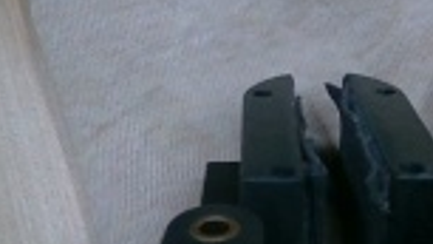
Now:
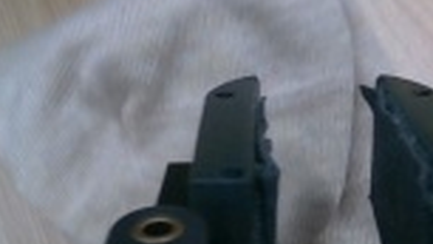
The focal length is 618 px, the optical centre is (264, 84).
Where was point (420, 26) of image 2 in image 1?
out of view
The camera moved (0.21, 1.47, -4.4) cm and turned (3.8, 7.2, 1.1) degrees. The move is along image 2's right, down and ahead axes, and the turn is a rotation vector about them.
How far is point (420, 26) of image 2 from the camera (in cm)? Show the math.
In image 1: out of view, so can't triangulate
Estimated depth ≈ 17.4 cm
